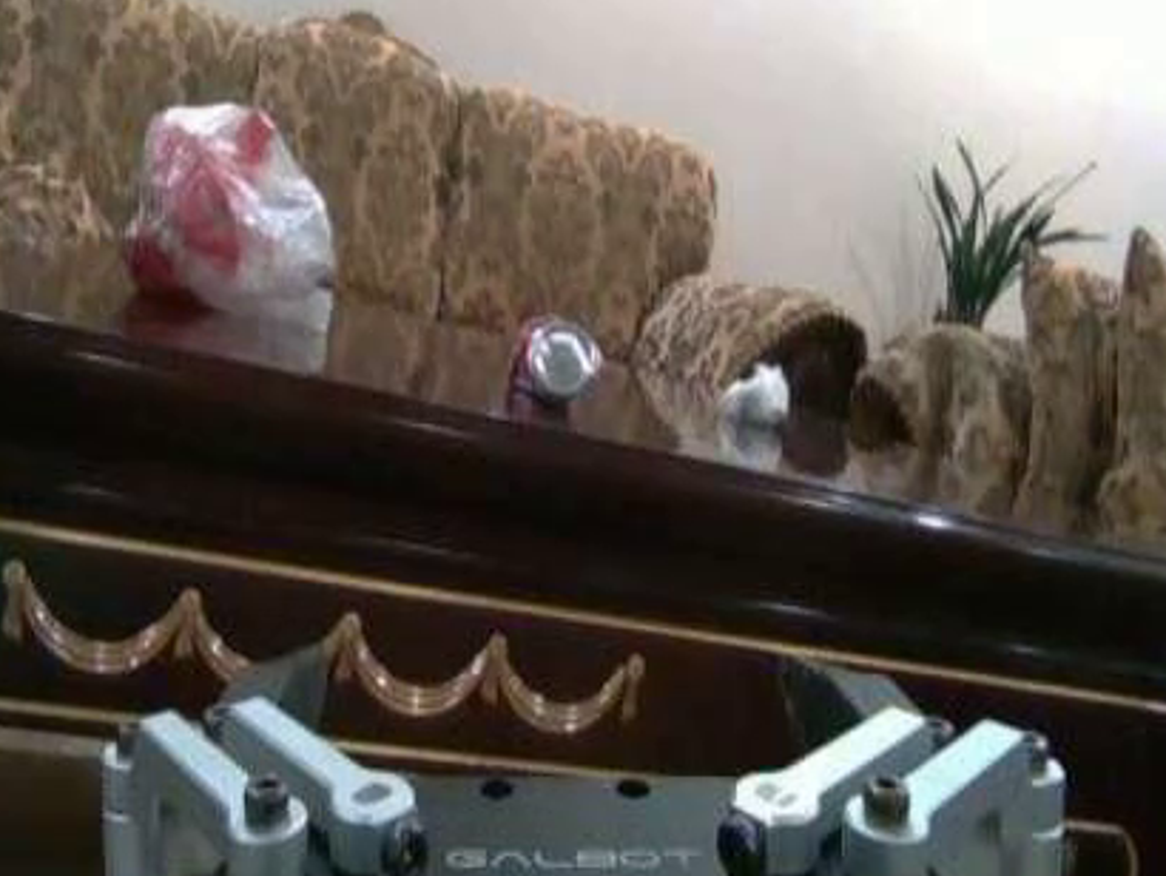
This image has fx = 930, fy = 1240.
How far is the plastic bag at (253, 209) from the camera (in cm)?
77.7
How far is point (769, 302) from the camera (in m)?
2.054
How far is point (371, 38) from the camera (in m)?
2.487
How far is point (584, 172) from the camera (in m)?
2.539
